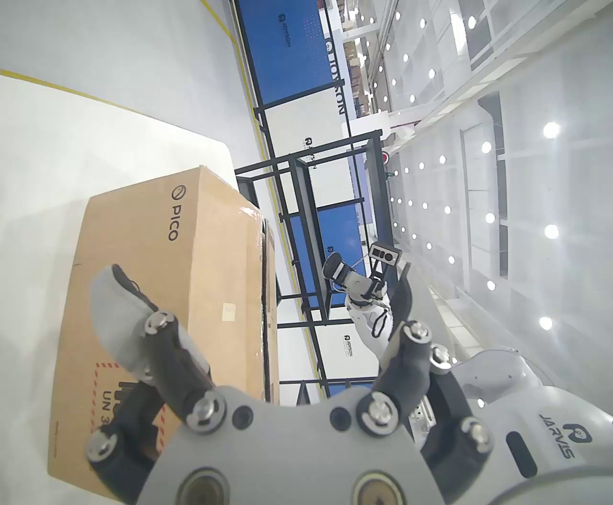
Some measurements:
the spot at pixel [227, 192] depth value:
26.5 cm
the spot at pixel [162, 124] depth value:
40.8 cm
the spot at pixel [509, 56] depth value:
305.3 cm
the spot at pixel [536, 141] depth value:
328.8 cm
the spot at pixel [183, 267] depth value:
20.4 cm
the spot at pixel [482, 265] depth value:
459.6 cm
